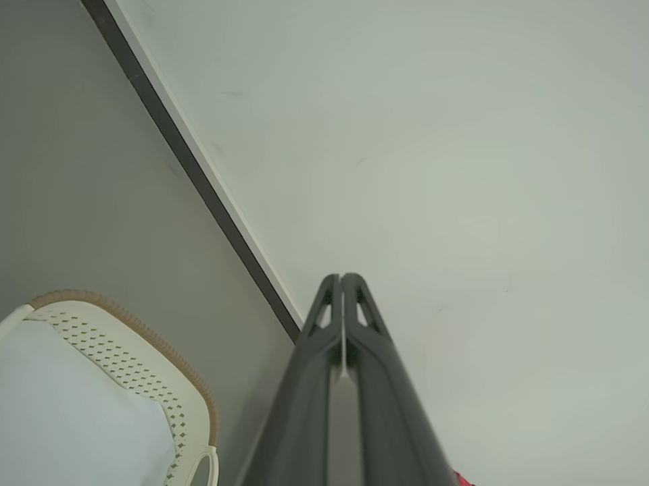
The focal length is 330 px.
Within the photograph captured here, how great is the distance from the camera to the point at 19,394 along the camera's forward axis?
0.337 metres

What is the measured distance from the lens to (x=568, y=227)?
655mm

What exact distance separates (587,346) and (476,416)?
40.5 cm

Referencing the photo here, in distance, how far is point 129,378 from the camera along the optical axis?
1.441 ft

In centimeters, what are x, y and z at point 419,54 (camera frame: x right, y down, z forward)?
(16.0, -31.9, 56.0)

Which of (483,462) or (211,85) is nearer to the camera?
(211,85)

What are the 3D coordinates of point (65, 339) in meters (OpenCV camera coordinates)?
(-0.313, 0.117, 0.393)

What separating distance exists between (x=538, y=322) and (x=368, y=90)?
676 millimetres

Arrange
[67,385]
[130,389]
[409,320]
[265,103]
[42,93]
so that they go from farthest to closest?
[409,320] → [265,103] → [42,93] → [130,389] → [67,385]

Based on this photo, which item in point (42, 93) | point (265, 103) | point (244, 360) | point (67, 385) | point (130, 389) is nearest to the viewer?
point (67, 385)

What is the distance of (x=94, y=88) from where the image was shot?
23.18 inches

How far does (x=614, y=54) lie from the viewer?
50.3 centimetres

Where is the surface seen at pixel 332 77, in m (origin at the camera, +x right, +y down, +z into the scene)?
(0.015, -0.298, 0.603)

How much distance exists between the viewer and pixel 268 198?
2.449 ft

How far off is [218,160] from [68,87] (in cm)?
27.2

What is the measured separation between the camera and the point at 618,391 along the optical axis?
845 mm

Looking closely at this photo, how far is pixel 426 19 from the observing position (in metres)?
0.534

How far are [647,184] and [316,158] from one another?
63.7 centimetres

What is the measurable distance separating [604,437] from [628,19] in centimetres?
115.3

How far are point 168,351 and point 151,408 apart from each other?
0.117 meters

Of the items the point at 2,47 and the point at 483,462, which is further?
the point at 483,462

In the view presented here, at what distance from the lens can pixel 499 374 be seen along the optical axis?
0.894 m

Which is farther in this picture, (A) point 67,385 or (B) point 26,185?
(B) point 26,185
